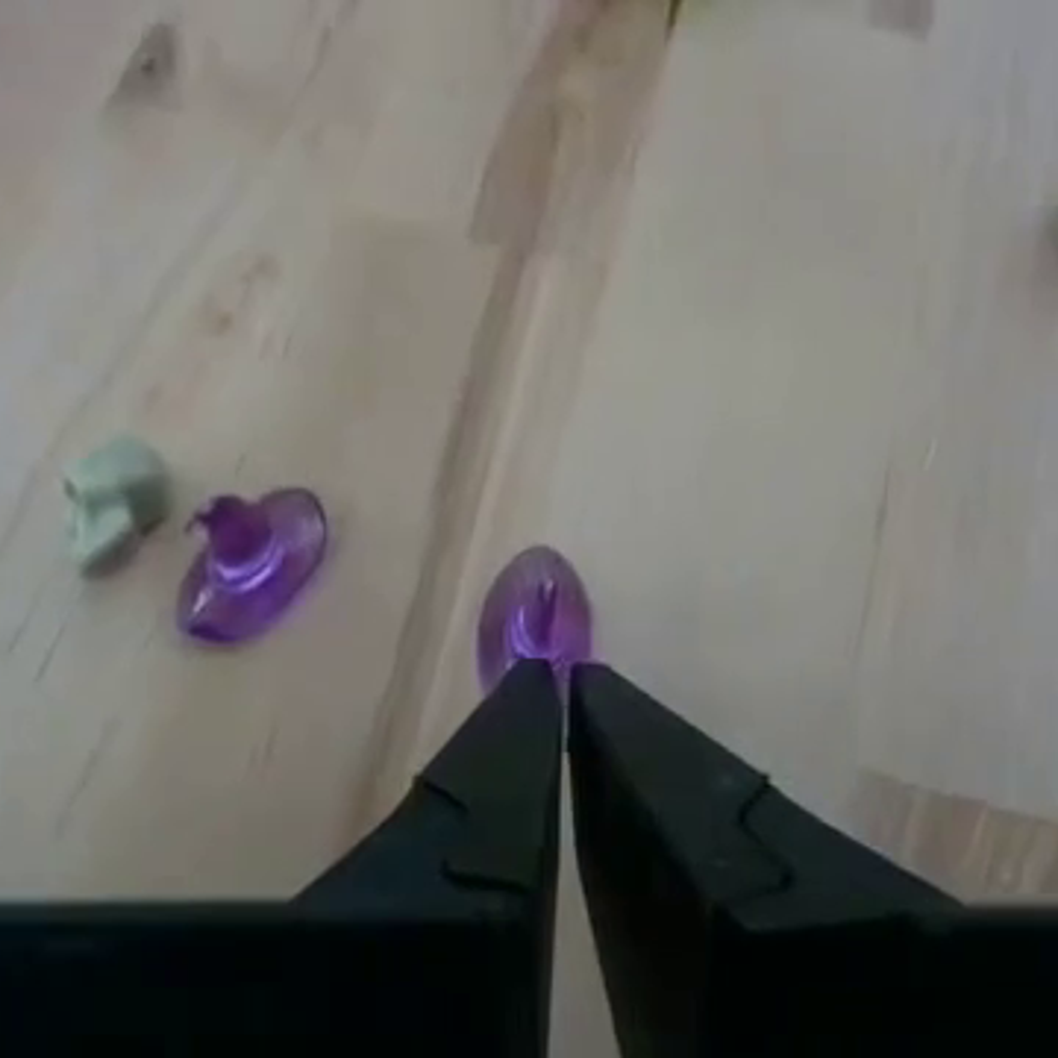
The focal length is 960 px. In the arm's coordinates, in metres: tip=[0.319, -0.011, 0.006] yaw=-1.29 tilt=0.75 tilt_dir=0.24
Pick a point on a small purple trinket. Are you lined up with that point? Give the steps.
Small purple trinket: at (533, 615)
Spot straight below the gripper: (555, 728)
Gap right in the picture ≈ -0.002 m
Gap up in the picture ≈ 0.015 m
Picture right, in the arm's axes = (cos(yaw), sin(yaw)) = (cos(-1.29), sin(-1.29)) = (0.277, -0.961)
Picture up, in the arm's axes = (-sin(yaw), cos(yaw)) = (0.961, 0.277)
Move = gap right · picture right + gap up · picture up = -0.002 · (0.277, -0.961) + 0.015 · (0.961, 0.277) = (0.014, 0.006) m
Target = tip + move = (0.319, -0.011) + (0.014, 0.006) = (0.333, -0.005) m
Distance to move = √(0.014² + 0.006²) = 0.015 m
Lined up (within 0.02 m)? 0.015 < 0.02, so yes
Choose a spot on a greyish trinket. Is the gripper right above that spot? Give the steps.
Greyish trinket: at (119, 504)
Spot straight below the gripper: (555, 728)
Gap right in the picture ≈ -0.056 m
Gap up in the picture ≈ 0.027 m
Picture right, in the arm's axes = (cos(yaw), sin(yaw)) = (cos(-1.29), sin(-1.29)) = (0.277, -0.961)
Picture up, in the arm's axes = (-sin(yaw), cos(yaw)) = (0.961, 0.277)
Move = gap right · picture right + gap up · picture up = -0.056 · (0.277, -0.961) + 0.027 · (0.961, 0.277) = (0.010, 0.061) m
Target = tip + move = (0.319, -0.011) + (0.010, 0.061) = (0.329, 0.050) m
Distance to move = √(0.010² + 0.061²) = 0.062 m
Lined up (within 0.02 m)? 0.062 ≥ 0.02, so no
